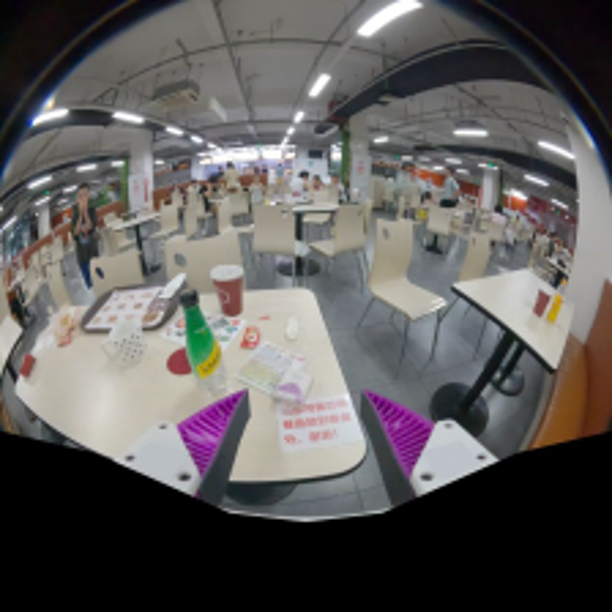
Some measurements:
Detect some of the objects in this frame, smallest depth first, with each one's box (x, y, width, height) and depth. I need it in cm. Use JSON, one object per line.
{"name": "green plastic bottle", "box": [180, 290, 47, 106], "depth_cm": 37.2}
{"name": "white paper sign", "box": [276, 393, 87, 61], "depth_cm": 38.0}
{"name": "red paper cup", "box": [210, 265, 33, 52], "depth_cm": 58.1}
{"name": "beige chair", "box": [90, 251, 55, 47], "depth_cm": 86.6}
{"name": "beige chair", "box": [167, 230, 76, 62], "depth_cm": 91.0}
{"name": "beige chair", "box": [443, 232, 49, 88], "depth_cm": 148.9}
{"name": "beige chair", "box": [358, 219, 87, 155], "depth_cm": 157.2}
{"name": "beige chair", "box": [251, 205, 44, 79], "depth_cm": 181.3}
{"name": "beige chair", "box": [309, 205, 57, 87], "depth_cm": 189.4}
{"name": "beige chair", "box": [426, 208, 28, 30], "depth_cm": 288.4}
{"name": "beige chair", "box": [148, 205, 32, 52], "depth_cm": 296.5}
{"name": "white paper sign", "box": [128, 175, 20, 35], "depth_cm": 452.7}

